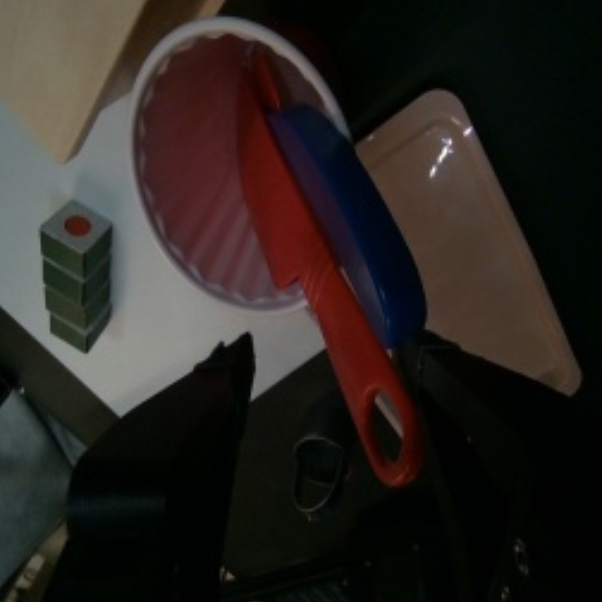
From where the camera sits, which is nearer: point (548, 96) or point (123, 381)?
point (548, 96)

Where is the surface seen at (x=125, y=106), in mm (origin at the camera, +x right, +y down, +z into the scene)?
(-125, -103, 265)

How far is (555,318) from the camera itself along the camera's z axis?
266 mm

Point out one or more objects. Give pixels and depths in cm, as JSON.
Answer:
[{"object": "red knife", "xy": [330, 311], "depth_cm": 15.0}, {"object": "blue knife", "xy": [357, 225], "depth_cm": 12.1}, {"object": "red cup", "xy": [225, 177], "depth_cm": 22.6}, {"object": "pink tray", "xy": [488, 240], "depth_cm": 25.5}]

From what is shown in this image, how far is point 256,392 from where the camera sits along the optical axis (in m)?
0.371

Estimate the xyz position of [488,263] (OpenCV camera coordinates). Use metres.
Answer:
(0.133, -0.020, 0.263)

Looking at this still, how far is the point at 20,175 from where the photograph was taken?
1.013 feet

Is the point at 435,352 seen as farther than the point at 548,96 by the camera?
No

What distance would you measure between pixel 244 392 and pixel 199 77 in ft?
0.396

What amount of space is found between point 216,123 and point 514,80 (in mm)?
173

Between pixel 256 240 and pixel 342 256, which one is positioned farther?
pixel 256 240

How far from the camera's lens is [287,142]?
0.173 meters

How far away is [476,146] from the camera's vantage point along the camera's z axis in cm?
22.9

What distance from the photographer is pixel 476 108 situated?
22.3 centimetres

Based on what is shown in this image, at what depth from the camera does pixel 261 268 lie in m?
0.209

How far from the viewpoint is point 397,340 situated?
0.393 feet

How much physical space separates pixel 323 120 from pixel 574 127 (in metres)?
0.168

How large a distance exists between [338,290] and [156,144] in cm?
9.9
